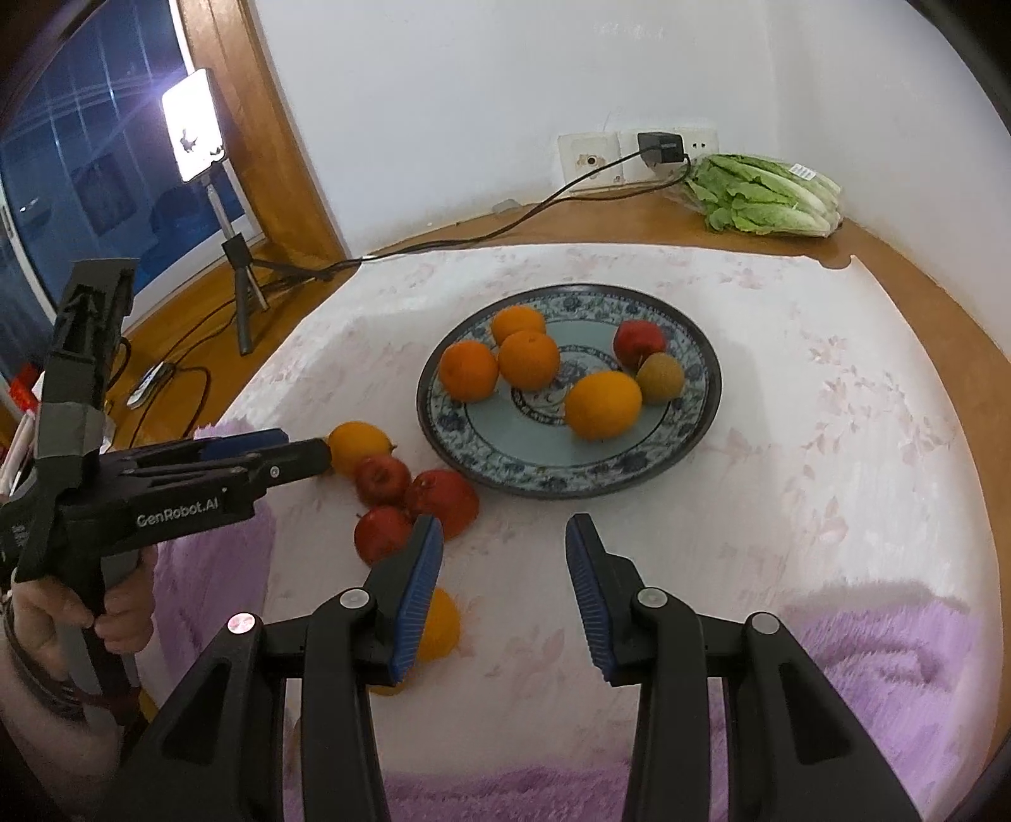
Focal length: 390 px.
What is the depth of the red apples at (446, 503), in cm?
17.1
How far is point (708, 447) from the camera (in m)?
0.182
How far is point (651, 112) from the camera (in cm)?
40.3
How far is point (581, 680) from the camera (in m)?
0.127
